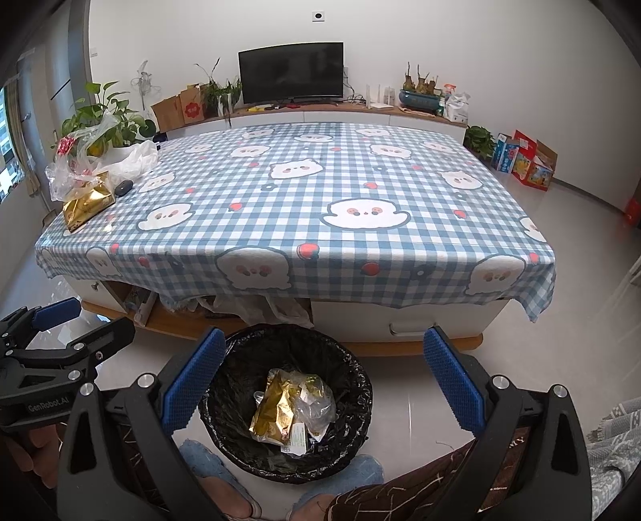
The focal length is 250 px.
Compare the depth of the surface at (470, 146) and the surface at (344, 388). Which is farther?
The surface at (470, 146)

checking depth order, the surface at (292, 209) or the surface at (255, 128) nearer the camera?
The surface at (292, 209)

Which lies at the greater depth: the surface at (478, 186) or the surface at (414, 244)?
The surface at (478, 186)

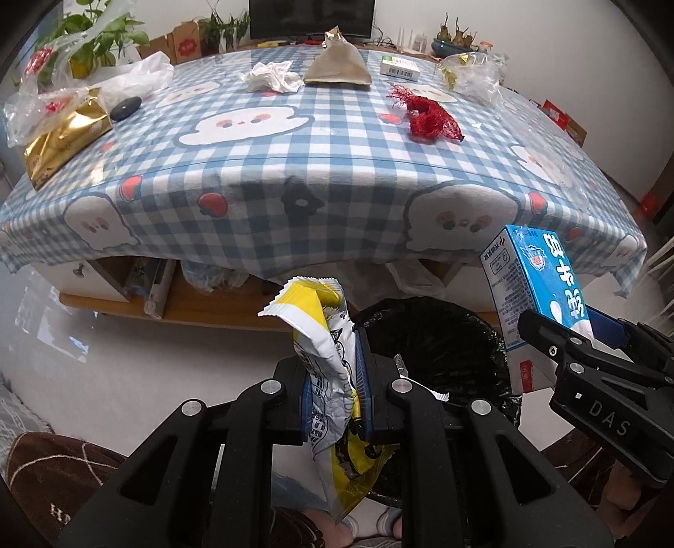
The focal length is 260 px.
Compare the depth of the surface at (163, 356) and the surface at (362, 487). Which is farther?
The surface at (163, 356)

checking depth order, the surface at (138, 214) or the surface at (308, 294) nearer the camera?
The surface at (308, 294)

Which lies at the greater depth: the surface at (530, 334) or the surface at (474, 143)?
The surface at (474, 143)

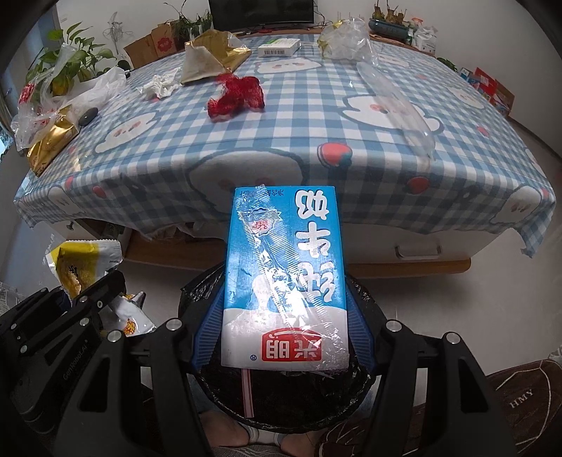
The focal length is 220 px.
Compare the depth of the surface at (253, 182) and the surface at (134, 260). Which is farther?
The surface at (134, 260)

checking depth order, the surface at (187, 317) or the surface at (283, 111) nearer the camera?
The surface at (187, 317)

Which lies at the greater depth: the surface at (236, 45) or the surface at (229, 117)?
The surface at (236, 45)

